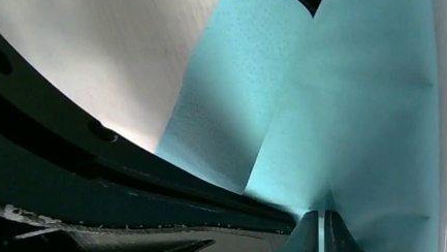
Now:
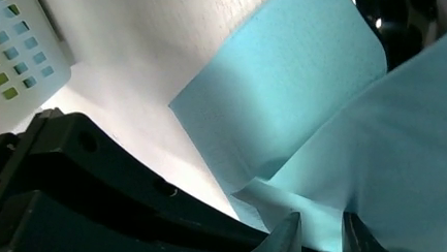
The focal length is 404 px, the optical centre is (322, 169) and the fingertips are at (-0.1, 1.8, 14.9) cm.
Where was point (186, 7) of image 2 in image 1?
[159, 10]
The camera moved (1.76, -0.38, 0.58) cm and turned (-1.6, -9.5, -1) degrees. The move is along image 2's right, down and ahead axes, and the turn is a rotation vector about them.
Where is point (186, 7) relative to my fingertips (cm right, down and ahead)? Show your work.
Same point in image 1: (159, 10)
Lens distortion: small
Corrected for the turn = (159, 10) rotated by (1.6, 9.5, 1) degrees = (234, 3)
Disparity in x = 234 - 186 = 48 px
Pixels from centre = 234 - 322 = -88 px
Depth = (focal length * move right - pixels from centre * move ahead) / disparity = (404 * 1.76 - (-88) * 0.58) / 48 = (711.04 - (-51.04)) / 48 = 762.08 / 48 = 15.9 cm
Right of the camera = (x - centre x) * depth / focal length = (186 - 322) * 15.9 / 404 = -5.4 cm
Down from the camera = (y - centre y) * depth / focal length = (7 - 169) * 15.9 / 404 = -6.4 cm
From the fingertips = (right, down, depth) - fingertips = (-5.4, -6.4, 15.9) - (-0.1, 1.8, 14.9) = (-5.3, -8.2, 1.0) cm
Between the fingers? no
